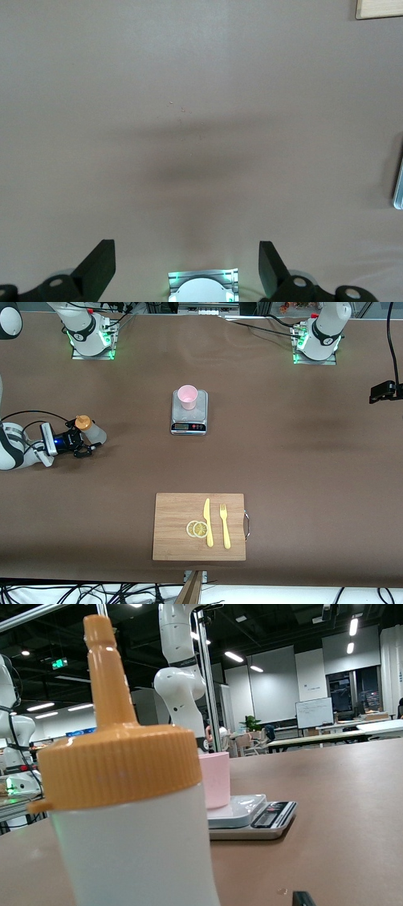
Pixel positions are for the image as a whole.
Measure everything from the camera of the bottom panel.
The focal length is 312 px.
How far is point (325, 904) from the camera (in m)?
0.264
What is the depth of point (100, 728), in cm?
10.7
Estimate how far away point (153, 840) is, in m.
0.097
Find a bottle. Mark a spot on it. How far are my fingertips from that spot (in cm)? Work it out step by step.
Where the fingertips would meet: at (203, 896), depth ~ 16.4 cm
Bottle: at (137, 855), depth ~ 9.6 cm
Ahead = object depth - fingertip depth = 9.6 - 16.4 = -6.8 cm
Right of the fingertips ~ -1.6 cm
Down from the fingertips ~ -3.8 cm
Straight-line distance = sqrt(ahead**2 + right**2 + down**2) = sqrt((-6.8)**2 + (-1.6)**2 + (-3.8)**2) = 8.0 cm
